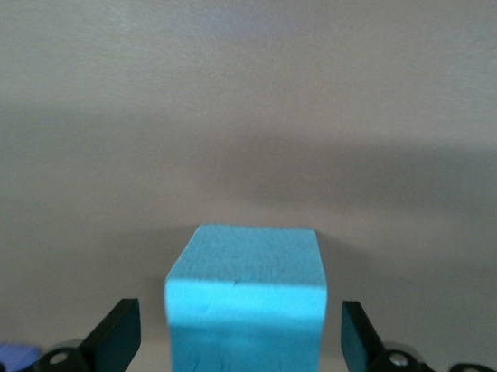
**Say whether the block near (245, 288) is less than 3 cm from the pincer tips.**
no

